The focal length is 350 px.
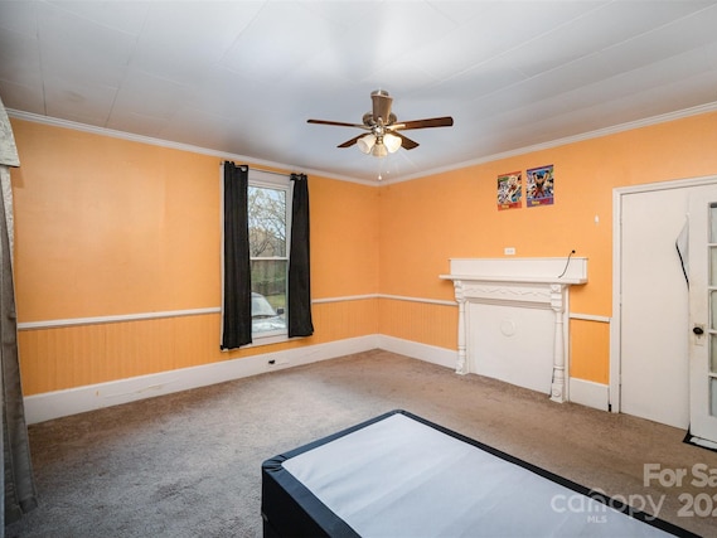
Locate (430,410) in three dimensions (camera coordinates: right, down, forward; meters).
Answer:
(0.69, 1.34, 3.31)

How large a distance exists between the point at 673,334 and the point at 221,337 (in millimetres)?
4498

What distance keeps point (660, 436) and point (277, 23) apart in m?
4.00

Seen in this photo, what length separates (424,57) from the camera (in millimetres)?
2149

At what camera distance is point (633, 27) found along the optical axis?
184 cm

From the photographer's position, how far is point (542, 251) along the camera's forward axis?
3.75 m

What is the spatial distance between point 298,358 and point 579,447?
331cm

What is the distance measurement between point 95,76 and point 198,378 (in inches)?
117

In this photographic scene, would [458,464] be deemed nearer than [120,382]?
Yes

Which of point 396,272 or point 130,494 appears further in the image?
point 396,272

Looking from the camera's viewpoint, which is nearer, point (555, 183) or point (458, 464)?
point (458, 464)

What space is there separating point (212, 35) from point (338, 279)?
363cm

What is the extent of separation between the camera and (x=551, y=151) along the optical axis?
365cm

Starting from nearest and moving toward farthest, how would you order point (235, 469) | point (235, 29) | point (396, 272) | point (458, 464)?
point (458, 464) → point (235, 29) → point (235, 469) → point (396, 272)

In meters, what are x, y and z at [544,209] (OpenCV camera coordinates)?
(2.02, -0.64, 3.72)

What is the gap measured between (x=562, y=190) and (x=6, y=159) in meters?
4.46

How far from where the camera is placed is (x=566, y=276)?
3.51 m

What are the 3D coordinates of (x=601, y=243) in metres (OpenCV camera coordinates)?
(2.36, -0.24, 3.31)

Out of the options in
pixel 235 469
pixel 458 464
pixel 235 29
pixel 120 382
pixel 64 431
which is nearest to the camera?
pixel 458 464

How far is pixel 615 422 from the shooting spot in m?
3.00

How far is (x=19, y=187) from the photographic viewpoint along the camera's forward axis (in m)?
3.11

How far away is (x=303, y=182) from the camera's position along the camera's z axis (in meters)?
4.72

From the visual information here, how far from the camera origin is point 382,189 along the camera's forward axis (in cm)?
565
